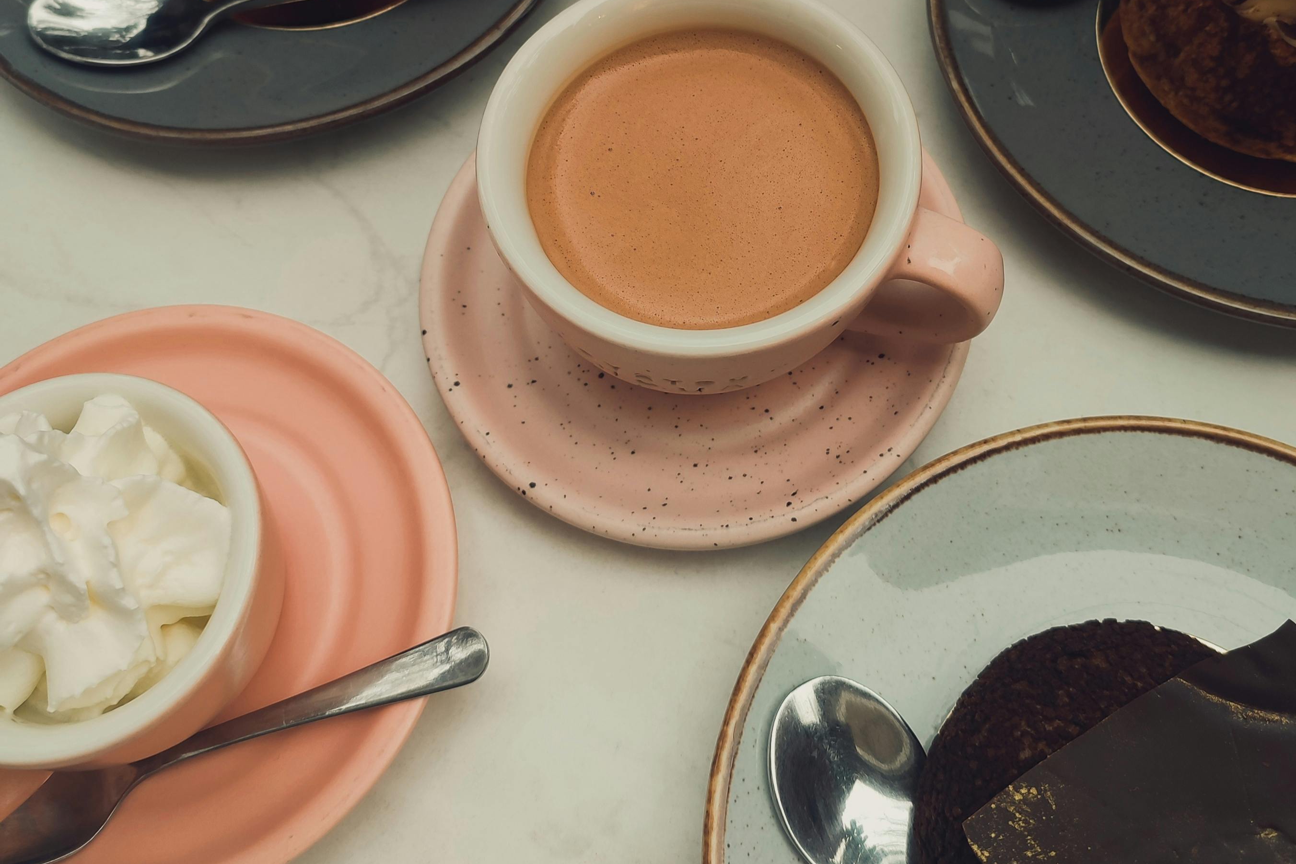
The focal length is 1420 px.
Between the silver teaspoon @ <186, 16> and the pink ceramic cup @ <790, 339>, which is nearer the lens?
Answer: The pink ceramic cup.
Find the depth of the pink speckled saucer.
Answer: Its depth is about 12.0 inches.
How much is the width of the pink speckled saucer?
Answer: 4.0 inches, roughly.
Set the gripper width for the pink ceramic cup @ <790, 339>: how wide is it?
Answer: My estimate is 3.1 inches.
